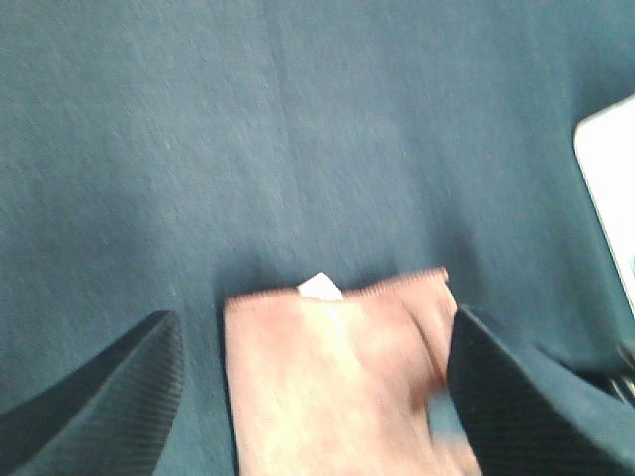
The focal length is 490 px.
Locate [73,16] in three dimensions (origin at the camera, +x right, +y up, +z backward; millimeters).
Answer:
(-130, 107, -265)

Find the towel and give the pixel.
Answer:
[338,377]

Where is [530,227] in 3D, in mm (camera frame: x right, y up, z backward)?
(188, -10, -433)

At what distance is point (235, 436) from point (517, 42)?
1.428 ft

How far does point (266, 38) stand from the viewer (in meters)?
0.329

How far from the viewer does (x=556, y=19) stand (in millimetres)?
532

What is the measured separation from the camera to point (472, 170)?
407 mm

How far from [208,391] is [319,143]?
16.9cm

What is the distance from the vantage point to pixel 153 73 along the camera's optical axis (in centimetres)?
28.0

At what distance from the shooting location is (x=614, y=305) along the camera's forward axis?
46.8cm

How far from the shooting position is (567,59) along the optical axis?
0.523 meters

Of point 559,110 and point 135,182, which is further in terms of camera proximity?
point 559,110

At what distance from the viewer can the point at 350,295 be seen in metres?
0.308

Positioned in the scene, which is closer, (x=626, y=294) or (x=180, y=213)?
(x=180, y=213)

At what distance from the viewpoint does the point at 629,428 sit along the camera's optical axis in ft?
0.231

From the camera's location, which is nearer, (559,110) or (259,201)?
(259,201)

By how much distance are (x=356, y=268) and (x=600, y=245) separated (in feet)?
0.972

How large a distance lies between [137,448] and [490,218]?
36.2 centimetres
